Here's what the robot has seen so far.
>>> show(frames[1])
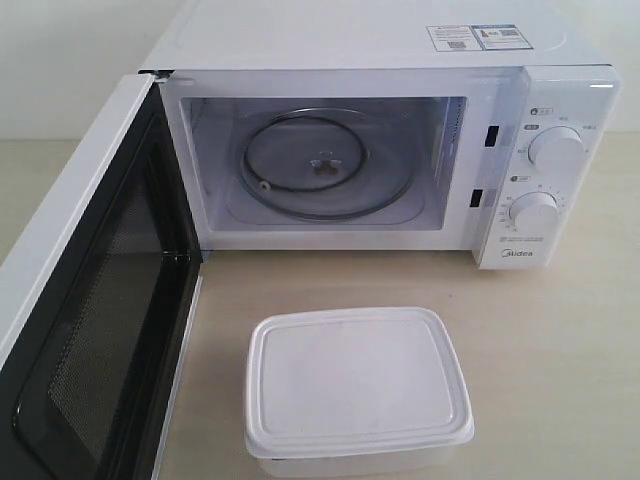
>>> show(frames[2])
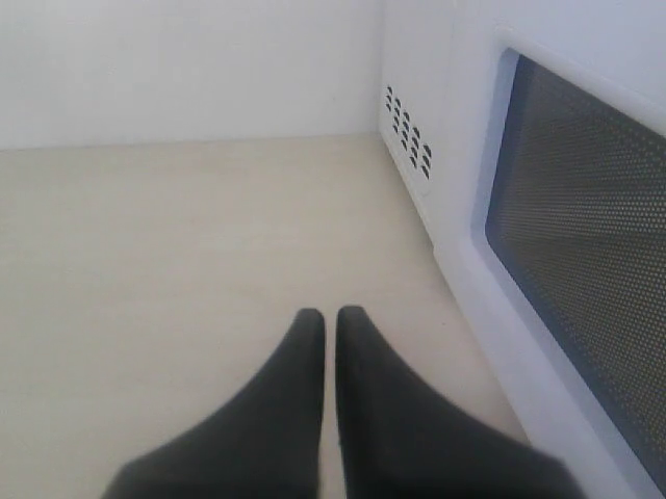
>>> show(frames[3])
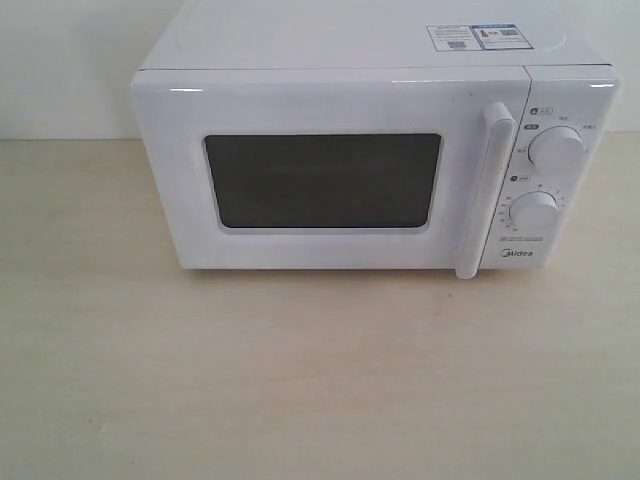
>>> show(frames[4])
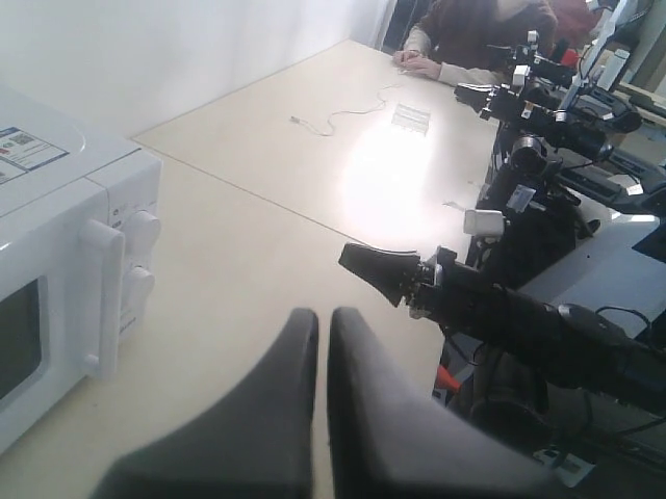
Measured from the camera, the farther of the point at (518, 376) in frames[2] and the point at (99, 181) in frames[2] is the point at (99, 181) in frames[2].
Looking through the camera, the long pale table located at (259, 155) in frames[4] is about 111.4 cm away.
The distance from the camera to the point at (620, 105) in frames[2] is 19.9 cm.
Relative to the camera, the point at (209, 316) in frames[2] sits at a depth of 38.8 cm.
